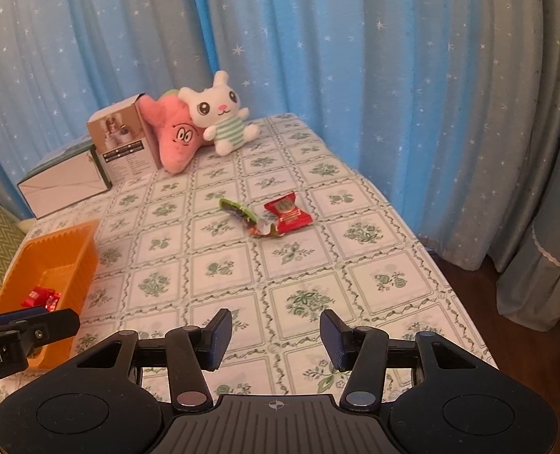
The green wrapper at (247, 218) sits 42.0 centimeters from the camera.
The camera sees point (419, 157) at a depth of 94.0 centimeters.
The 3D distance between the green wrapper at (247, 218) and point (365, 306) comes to 20.8 centimeters.
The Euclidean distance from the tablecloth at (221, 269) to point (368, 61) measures 73.6 centimeters.
